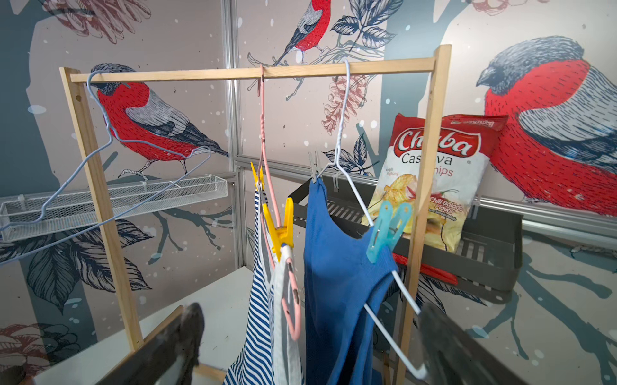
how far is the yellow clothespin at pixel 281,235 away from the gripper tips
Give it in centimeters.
8.9 cm

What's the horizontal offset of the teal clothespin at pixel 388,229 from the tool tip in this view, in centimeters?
right by 6.2 cm

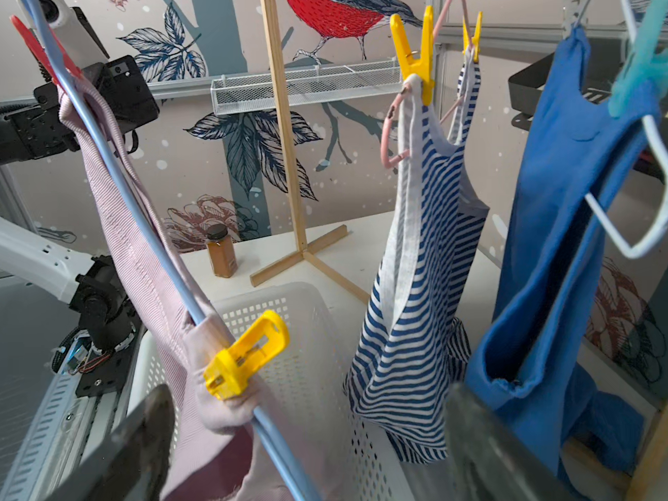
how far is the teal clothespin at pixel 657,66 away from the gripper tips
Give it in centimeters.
20.2 cm

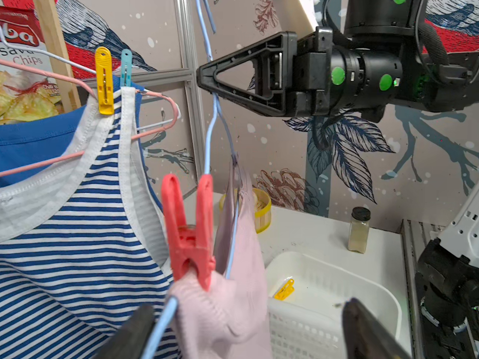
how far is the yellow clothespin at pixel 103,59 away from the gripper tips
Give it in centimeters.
23.3 cm

